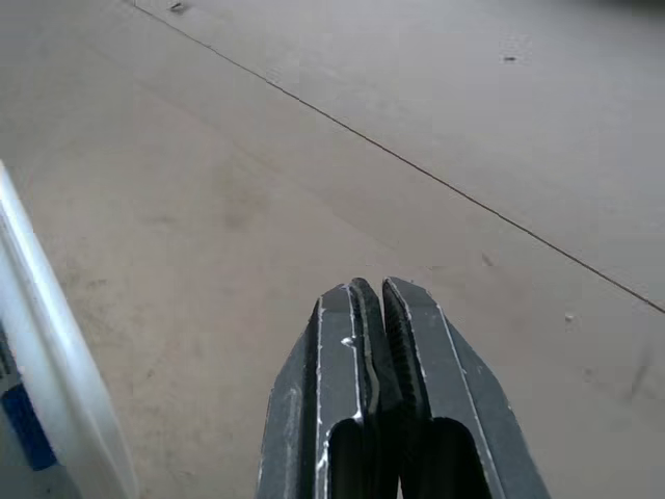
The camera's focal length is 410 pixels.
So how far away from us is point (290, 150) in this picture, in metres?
It's 0.186 m away.
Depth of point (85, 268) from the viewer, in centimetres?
About 17.7 cm.
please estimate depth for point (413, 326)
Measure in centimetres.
Its depth is about 7.1 cm.
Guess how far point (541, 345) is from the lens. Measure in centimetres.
About 13.5 cm.
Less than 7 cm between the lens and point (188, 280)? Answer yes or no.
no
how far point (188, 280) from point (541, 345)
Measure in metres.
Around 0.135 m, point to point.
